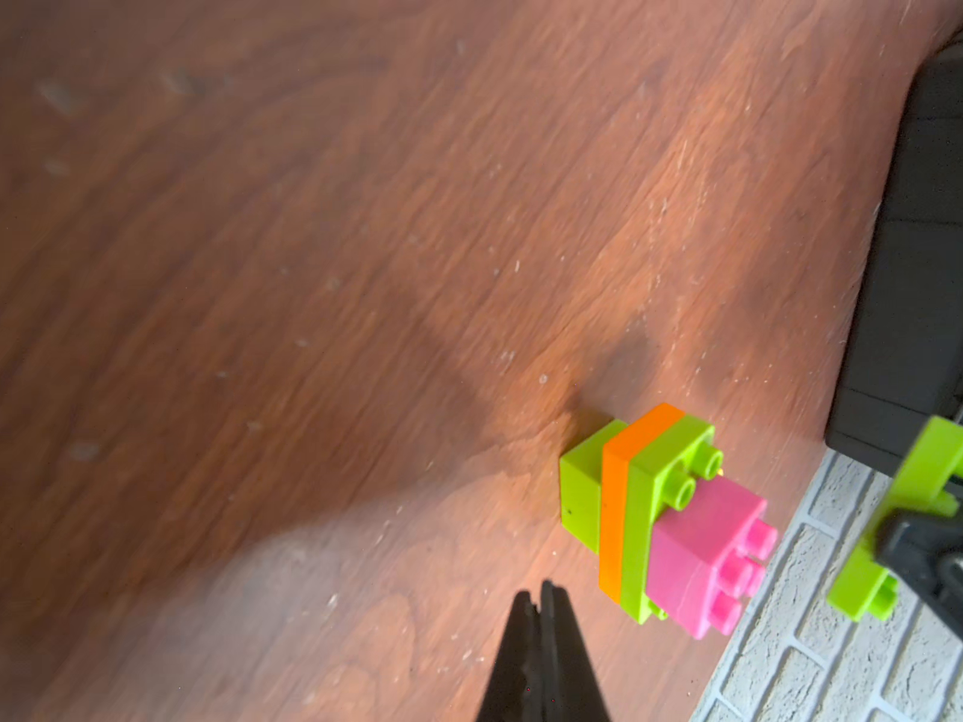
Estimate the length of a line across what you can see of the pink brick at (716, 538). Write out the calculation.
True size ~ 4.4 cm
Edge pixels: (670, 615), (747, 489)
Size in pixels = sqrt((747 - 670)**2 + (615 - 489)**2) = 148 px
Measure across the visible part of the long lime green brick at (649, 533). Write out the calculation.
True size ~ 6.9 cm
Edge pixels: (622, 607), (694, 416)
Size in pixels = sqrt((694 - 622)**2 + (607 - 416)**2) = 204 px
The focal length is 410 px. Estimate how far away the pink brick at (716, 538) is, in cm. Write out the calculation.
Depth = focal length * true size / size in pixels = 410 * 4.4 / 148 = 12.2 cm
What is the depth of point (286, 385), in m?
0.077
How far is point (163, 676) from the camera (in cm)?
7.8
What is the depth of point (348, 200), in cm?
7.4
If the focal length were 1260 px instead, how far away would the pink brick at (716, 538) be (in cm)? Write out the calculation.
Depth = focal length * true size / size in pixels = 1260 * 4.4 / 148 = 37.5 cm
